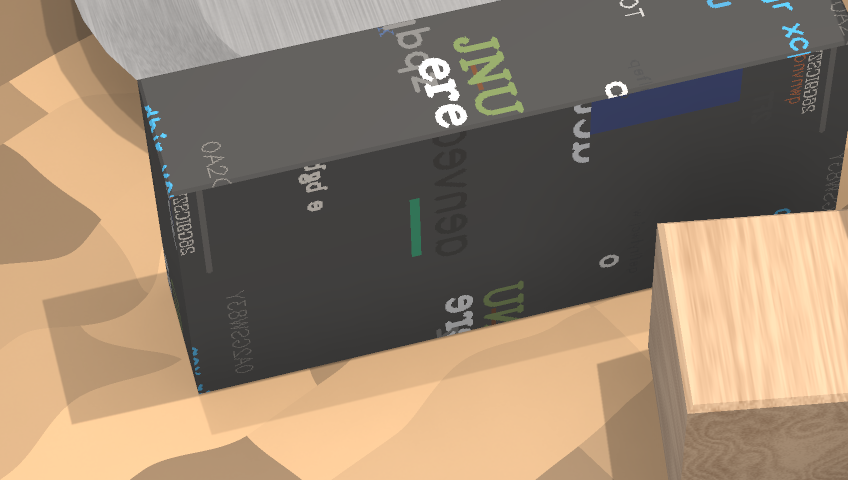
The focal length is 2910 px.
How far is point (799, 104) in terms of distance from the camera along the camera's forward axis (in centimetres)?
73.3

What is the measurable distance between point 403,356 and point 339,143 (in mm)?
88

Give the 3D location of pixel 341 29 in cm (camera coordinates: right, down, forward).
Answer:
(-2.4, -6.0, 83.3)

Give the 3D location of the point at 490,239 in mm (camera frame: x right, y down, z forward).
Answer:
(17, 0, 743)

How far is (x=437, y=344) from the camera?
2.531ft

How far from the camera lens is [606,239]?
0.76m

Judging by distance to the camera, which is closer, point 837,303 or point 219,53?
point 837,303

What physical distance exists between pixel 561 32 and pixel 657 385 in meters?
0.10

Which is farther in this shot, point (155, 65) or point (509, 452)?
point (155, 65)

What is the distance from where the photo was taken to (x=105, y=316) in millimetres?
779

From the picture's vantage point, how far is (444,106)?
0.71m

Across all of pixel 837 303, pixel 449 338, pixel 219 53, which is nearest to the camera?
pixel 837 303

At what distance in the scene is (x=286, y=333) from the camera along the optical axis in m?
0.75

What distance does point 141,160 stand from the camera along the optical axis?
0.81m

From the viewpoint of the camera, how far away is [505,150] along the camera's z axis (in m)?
0.71

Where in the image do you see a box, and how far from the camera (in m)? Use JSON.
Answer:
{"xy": [476, 166], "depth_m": 0.717}

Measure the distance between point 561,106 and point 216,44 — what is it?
0.504 feet

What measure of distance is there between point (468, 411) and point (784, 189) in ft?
0.33
